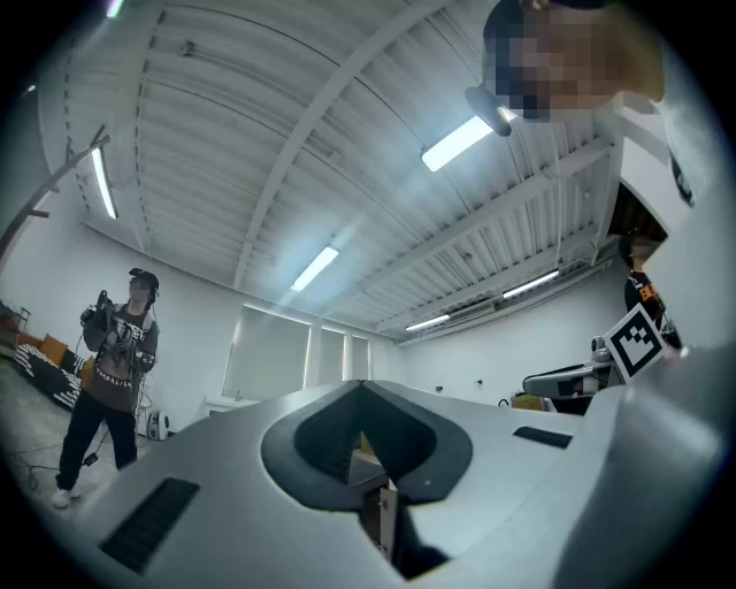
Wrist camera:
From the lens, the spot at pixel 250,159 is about 1.2 m away.
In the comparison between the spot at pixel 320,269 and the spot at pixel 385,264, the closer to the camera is the spot at pixel 320,269.
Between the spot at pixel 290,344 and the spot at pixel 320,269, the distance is 2.1 m.
